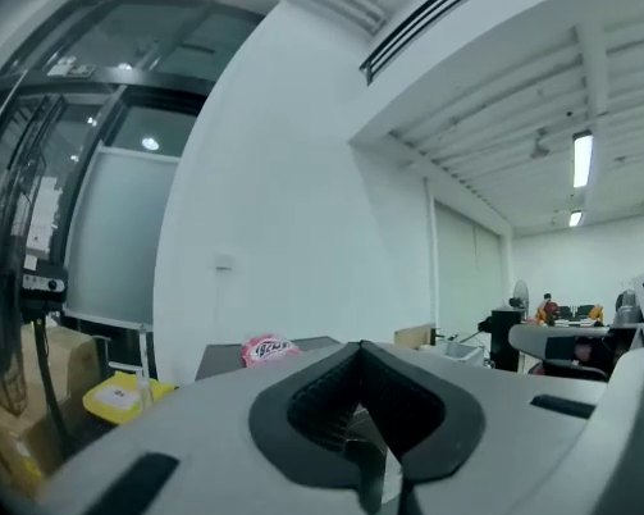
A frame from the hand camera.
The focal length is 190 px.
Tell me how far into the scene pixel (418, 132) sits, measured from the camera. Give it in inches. 62.6 inches
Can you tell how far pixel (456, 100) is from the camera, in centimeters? 108.7 centimeters
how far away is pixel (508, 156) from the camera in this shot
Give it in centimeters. 147.6 centimeters
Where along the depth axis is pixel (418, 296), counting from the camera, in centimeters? 177.0 centimeters
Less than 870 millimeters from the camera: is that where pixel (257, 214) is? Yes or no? no
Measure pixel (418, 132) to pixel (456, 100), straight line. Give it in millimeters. 523 millimeters
